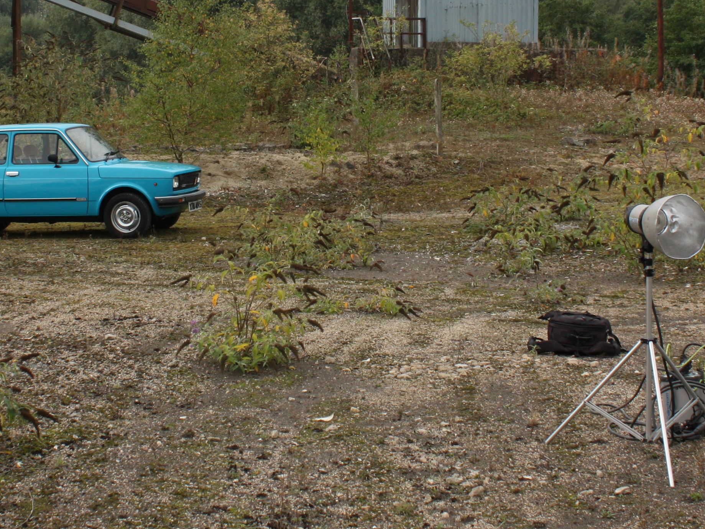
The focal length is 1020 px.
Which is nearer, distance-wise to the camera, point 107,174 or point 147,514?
point 147,514

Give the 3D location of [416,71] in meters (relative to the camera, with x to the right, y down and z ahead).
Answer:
(1.92, -5.85, 30.70)

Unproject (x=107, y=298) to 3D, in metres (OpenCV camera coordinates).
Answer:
(-2.31, 0.31, 9.54)

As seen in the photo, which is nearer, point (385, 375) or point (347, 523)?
point (347, 523)

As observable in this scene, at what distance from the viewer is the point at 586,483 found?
5065 mm

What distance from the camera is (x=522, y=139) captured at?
24.6 metres

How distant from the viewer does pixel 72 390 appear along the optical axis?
6481mm

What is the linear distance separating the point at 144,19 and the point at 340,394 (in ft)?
73.9

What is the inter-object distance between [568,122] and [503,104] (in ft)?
6.25

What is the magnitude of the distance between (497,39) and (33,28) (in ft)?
101

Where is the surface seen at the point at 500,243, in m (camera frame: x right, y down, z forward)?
(1.75, -0.28, 12.41)

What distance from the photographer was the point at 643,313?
9028mm

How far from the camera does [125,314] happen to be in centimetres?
878

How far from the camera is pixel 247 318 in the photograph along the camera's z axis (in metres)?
7.11

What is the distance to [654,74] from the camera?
43843mm

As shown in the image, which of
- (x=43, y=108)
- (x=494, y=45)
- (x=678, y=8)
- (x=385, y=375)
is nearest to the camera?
(x=385, y=375)

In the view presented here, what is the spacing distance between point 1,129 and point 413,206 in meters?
6.67

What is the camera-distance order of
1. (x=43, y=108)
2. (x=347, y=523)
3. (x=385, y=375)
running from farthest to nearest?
(x=43, y=108), (x=385, y=375), (x=347, y=523)

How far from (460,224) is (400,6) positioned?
81.9 feet

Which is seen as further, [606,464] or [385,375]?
[385,375]

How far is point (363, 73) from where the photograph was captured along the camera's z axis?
31.0m

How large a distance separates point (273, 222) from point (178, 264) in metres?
1.48

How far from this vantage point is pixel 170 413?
6083 millimetres
